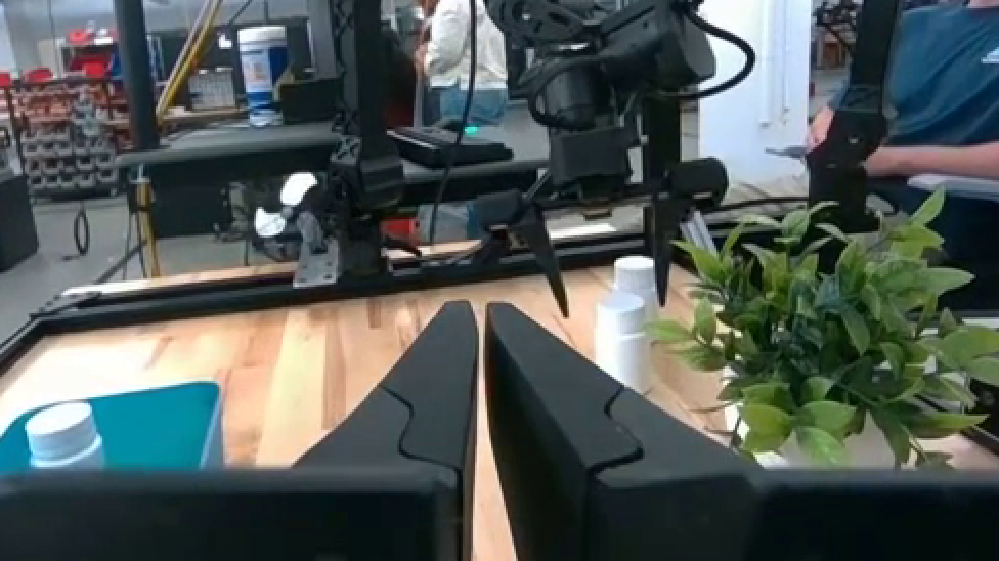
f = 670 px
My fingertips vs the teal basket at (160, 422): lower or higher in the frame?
higher
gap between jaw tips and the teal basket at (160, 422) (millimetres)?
390 millimetres
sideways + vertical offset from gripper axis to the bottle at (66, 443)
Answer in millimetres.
220 millimetres left, 204 millimetres down
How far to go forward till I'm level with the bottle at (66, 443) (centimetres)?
22.3 centimetres
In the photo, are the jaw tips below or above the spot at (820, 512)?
above
